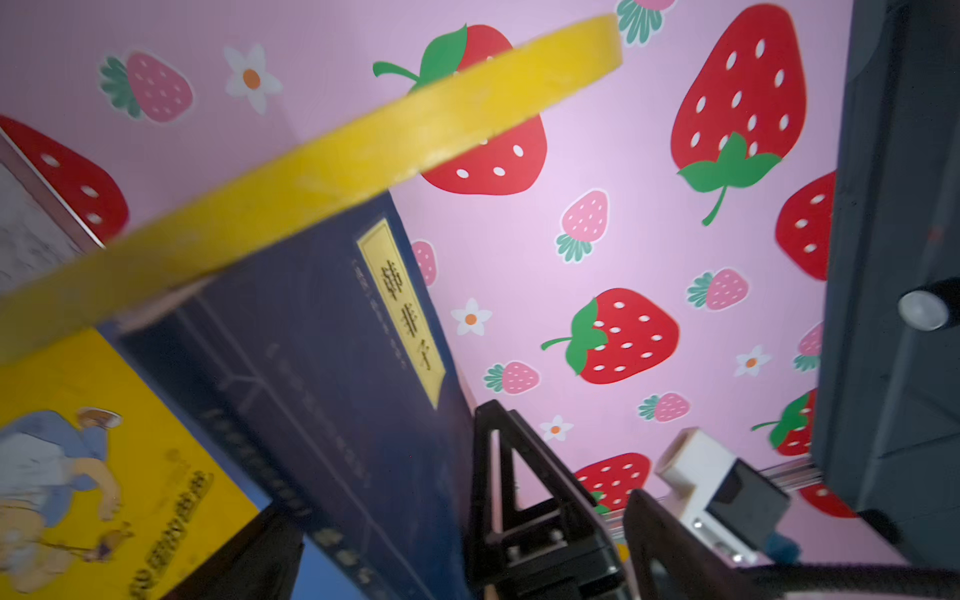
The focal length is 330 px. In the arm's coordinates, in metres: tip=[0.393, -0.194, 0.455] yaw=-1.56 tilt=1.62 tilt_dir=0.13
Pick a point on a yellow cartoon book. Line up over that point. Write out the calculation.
Yellow cartoon book: pixel (121, 505)
Spot straight below the gripper: (386, 534)
Offset right in the image ~ 0.015 m, after correcting for the viewing angle (in raw pixels, the point is left of the landing spot)
Offset up in the image ~ 0.102 m
Image right, in the arm's axes = (cos(yaw), sin(yaw)) = (cos(-1.56), sin(-1.56)) = (0.011, -1.000)
Image up, in the arm's axes = (-sin(yaw), cos(yaw)) = (1.000, 0.011)
Move = offset right * image right + offset up * image up = 0.015 * (0.011, -1.000) + 0.102 * (1.000, 0.011) = (0.102, -0.014) m
Goal = tip + move = (0.393, -0.194) + (0.102, -0.014) = (0.495, -0.208) m
Distance to move = sqrt(0.102**2 + (-0.014)**2) = 0.103 m
Lined up before the move (within 0.02 m)? 0.103 >= 0.02, so no
